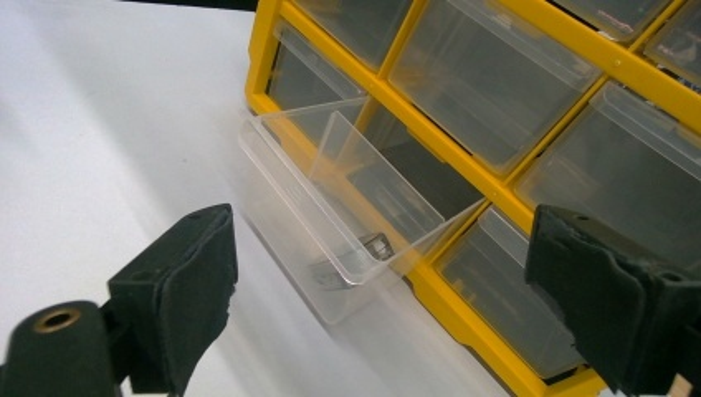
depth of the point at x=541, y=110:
21 centimetres
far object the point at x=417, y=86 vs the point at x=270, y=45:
The point at x=270, y=45
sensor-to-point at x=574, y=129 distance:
20 centimetres
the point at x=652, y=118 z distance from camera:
17 centimetres
